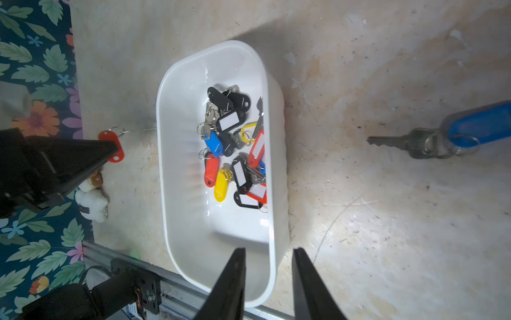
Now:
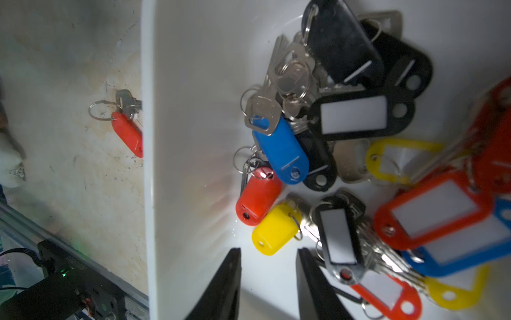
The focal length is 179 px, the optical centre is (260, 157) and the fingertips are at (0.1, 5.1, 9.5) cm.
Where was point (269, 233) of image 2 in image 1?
[219, 188]
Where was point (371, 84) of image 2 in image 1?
[231, 109]
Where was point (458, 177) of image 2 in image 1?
[262, 131]
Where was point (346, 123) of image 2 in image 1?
[228, 124]
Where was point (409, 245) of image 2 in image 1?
[258, 163]
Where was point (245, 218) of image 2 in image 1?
[209, 184]
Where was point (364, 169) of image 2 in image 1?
[242, 141]
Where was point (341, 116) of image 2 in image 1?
[226, 122]
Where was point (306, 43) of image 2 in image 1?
[210, 103]
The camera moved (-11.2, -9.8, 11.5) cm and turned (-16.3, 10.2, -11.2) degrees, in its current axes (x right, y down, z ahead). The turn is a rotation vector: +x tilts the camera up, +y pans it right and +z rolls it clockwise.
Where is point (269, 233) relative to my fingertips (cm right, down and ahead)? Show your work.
Match in image 1: (219, 188)
Lens distortion: small
Without the rotation = (219, 188) rotated by (16.3, -10.2, 11.2) degrees = (183, 125)
Shift in y = 125 - 233 = -108 px
Pixels from centre = 125 - 157 = -32 px
Depth = (focal length × move down - pixels from centre × move ahead) / shift = (179 × (-9.8) - (-32) × 11.5) / (-108) = (-1754.2 - (-368)) / (-108) = -1386.2 / (-108) = 12.8 cm
Right of the camera ≈ 0.6 cm
Down from the camera ≈ 5.1 cm
From the fingertips = (right, down, depth) - fingertips = (0.6, 5.1, 12.8) - (0.1, 5.1, 9.5) = (0.5, 0.0, 3.3) cm
Between the fingers? no
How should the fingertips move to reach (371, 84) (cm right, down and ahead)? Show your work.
Match in image 1: (231, 109)
Lens distortion: small
Without the rotation = (231, 109) rotated by (16.3, -10.2, 11.2) degrees = (208, 35)
Shift in x = 208 - 371 = -163 px
Pixels from centre = 208 - 260 = -52 px
Depth = (focal length × move right - pixels from centre × move ahead) / shift = (179 × (-11.2) - (-52) × 11.5) / (-163) = (-2004.8 - (-598)) / (-163) = -1406.8 / (-163) = 8.6 cm
Right of the camera ≈ 5.3 cm
Down from the camera ≈ -3.2 cm
From the fingertips = (right, down, depth) - fingertips = (5.3, -3.2, 8.6) - (0.1, 5.1, 9.5) = (5.2, -8.3, -0.9) cm
Between the fingers? no
